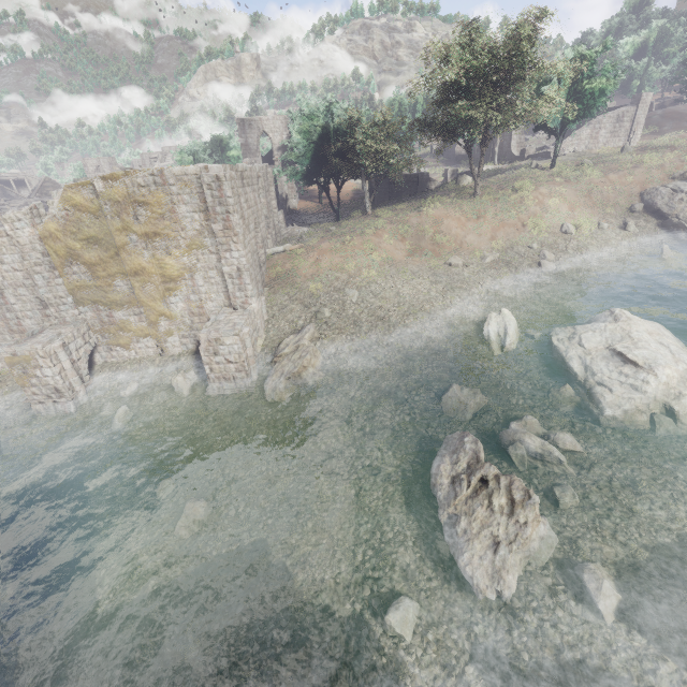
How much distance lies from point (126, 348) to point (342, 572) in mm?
17378

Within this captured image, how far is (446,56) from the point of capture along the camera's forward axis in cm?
2477

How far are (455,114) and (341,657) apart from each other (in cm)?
3124

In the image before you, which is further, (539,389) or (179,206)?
(179,206)

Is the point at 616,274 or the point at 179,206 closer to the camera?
the point at 179,206

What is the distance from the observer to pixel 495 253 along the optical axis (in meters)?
25.9

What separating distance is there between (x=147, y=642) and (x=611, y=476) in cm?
1450

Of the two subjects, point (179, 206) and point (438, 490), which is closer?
point (438, 490)

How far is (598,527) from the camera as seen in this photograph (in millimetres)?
9797

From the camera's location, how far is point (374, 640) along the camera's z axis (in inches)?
323

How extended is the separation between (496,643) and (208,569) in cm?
803

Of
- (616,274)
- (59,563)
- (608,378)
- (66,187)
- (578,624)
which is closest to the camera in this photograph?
(578,624)

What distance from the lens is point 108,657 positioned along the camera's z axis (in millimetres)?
8969

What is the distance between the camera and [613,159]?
32469 mm

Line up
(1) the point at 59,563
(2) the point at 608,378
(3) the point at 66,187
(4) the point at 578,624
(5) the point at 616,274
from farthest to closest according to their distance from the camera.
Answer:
(5) the point at 616,274
(3) the point at 66,187
(2) the point at 608,378
(1) the point at 59,563
(4) the point at 578,624

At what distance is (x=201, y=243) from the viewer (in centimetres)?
1759

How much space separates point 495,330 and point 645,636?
13.1 metres

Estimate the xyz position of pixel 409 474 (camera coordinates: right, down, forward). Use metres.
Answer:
(2.33, 4.64, 12.13)

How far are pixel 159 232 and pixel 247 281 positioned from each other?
15.8 ft

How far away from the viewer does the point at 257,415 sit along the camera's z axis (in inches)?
621

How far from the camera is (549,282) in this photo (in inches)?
909

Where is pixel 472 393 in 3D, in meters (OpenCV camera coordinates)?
(5.52, 2.13, 14.66)

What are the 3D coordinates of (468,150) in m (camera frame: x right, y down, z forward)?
(10.77, -16.59, 29.58)
